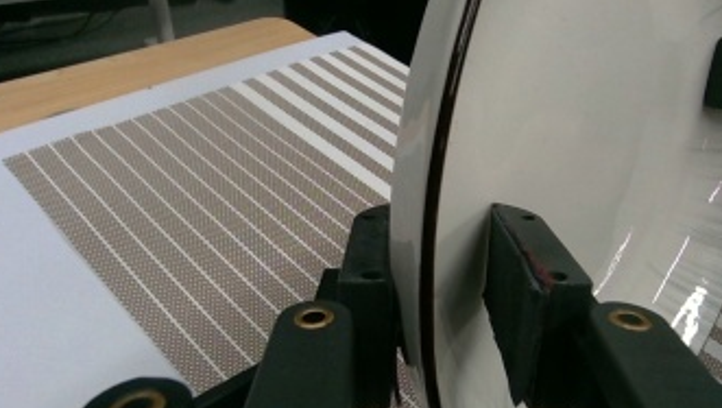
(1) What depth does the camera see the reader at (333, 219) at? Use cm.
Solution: I can't see the reader here.
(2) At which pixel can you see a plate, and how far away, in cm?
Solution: (614, 125), 15.0 cm
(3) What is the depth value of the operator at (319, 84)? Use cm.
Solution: There isn't an operator in this view.
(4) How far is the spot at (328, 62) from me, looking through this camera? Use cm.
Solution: About 41.8 cm.
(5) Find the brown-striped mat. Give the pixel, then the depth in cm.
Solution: (206, 204), 28.4 cm
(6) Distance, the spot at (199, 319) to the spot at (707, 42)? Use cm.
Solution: About 23.7 cm.
